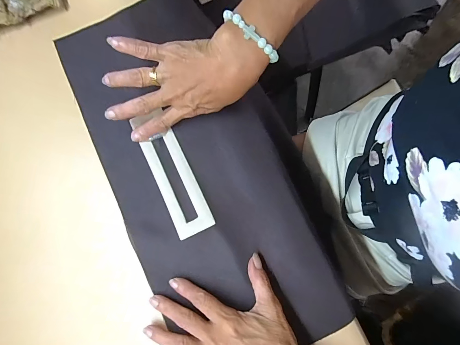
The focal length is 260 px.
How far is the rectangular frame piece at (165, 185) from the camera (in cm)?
29.2
